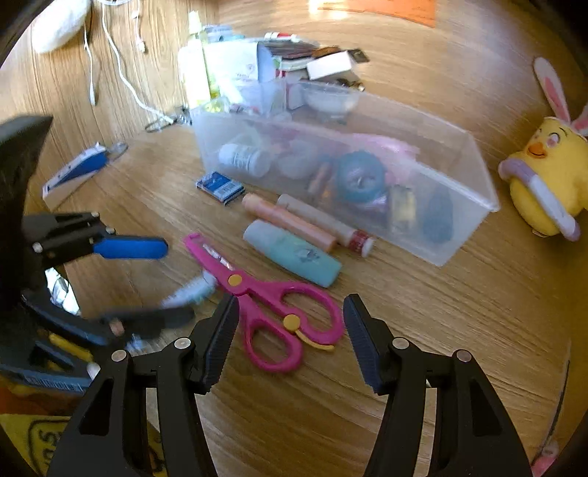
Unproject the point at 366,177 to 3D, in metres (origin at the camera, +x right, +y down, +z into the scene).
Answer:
(0.051, -0.044, 0.139)

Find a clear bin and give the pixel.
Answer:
[459,235]

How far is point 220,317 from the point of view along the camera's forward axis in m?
0.090

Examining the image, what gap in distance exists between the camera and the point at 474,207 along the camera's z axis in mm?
103

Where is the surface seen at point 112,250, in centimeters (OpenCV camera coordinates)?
(-12.7, 0.5, 12.6)

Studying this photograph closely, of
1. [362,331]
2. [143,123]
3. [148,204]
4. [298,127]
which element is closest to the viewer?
[362,331]

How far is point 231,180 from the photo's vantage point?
8.24 inches

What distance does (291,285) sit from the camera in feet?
0.462

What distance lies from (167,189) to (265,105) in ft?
0.532

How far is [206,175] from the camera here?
218mm

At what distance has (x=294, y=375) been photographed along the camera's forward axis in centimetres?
11.0

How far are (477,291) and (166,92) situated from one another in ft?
1.964

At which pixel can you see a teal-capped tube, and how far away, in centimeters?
(294, 253), 14.8 centimeters

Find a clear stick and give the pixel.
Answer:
[326, 224]

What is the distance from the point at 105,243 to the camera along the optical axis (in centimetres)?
12.0

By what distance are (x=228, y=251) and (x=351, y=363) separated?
0.114 metres

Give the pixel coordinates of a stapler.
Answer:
[77, 172]

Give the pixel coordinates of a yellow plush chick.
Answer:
[544,183]

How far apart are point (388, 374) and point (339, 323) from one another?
0.064 m

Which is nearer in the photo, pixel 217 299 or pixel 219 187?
pixel 217 299

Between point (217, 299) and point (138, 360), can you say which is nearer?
point (138, 360)

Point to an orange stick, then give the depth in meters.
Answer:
[286,220], 0.168 meters

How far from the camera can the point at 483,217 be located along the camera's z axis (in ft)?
0.336
